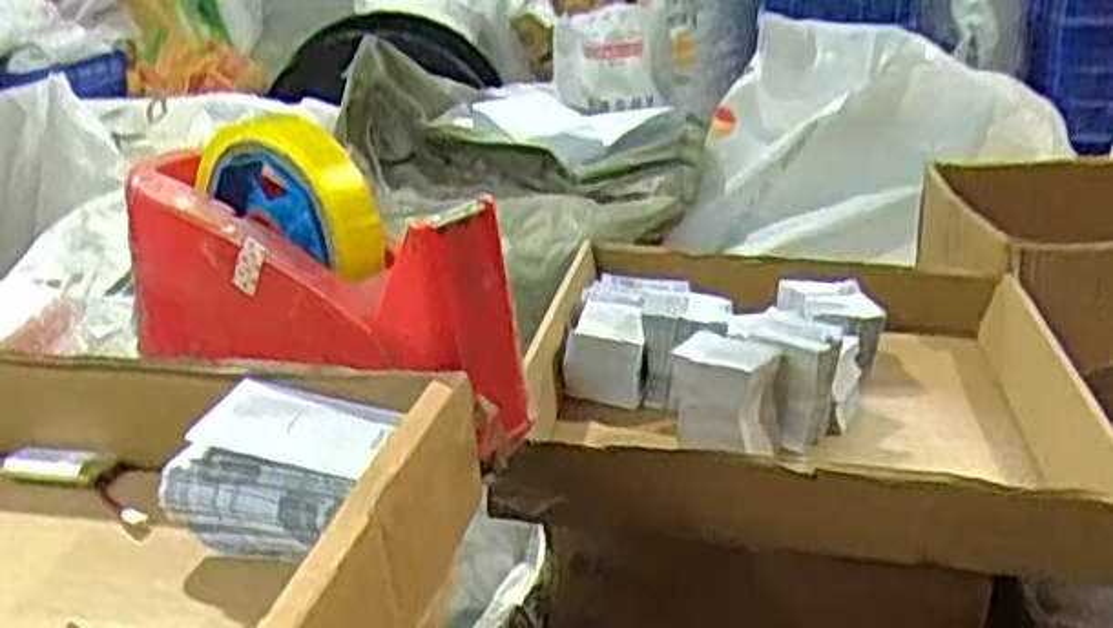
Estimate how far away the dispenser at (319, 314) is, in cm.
48.7
